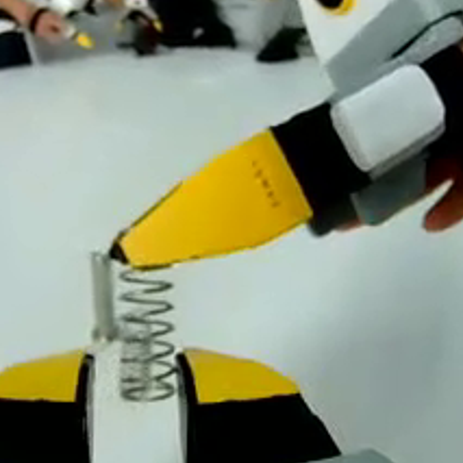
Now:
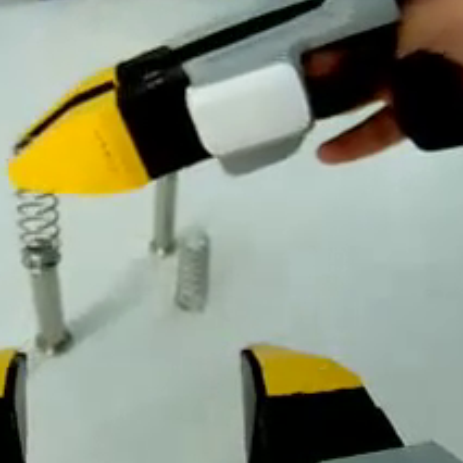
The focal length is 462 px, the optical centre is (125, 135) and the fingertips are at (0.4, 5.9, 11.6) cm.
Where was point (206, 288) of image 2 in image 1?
[156, 376]
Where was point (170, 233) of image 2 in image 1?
[112, 321]
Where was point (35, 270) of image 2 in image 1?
out of view
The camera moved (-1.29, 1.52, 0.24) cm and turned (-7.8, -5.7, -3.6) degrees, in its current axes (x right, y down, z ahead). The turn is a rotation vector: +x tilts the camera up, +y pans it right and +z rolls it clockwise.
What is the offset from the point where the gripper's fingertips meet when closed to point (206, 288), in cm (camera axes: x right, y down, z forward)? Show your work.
Same point in image 1: (156, 376)
Lens distortion: too large to triangulate
Depth by eye ≈ 22.9 cm
Right of the camera ≈ 4.2 cm
Down from the camera ≈ 8.0 cm
From the fingertips = (right, down, depth) - fingertips = (4.2, 8.0, 22.9) - (0.4, 5.9, 11.6) = (3.8, 2.1, 11.3) cm
Would closing now pinch that exact spot? no
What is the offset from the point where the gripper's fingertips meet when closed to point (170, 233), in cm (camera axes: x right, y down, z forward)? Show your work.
Same point in image 1: (112, 321)
Lens distortion: too large to triangulate
Depth by eye ≈ 25.7 cm
Right of the camera ≈ 2.6 cm
Down from the camera ≈ 5.6 cm
From the fingertips = (right, down, depth) - fingertips = (2.6, 5.6, 25.7) - (0.4, 5.9, 11.6) = (2.2, -0.3, 14.1) cm
Would closing now pinch that exact spot? no
